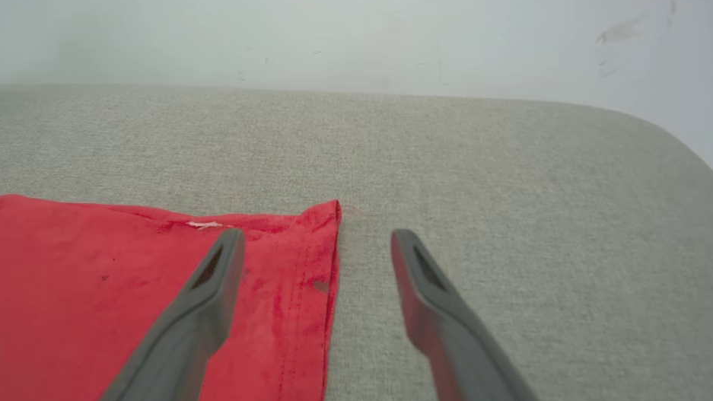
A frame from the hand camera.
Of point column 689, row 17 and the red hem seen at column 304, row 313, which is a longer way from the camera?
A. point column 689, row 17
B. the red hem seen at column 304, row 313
A
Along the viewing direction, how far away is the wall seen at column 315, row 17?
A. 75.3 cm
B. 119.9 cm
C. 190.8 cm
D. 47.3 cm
D
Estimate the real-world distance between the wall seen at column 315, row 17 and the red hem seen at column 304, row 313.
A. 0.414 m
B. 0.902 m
A
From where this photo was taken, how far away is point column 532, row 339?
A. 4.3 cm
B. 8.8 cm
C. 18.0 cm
C
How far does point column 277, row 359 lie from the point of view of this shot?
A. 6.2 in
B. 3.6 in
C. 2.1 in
A
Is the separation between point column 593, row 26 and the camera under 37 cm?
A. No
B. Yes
A
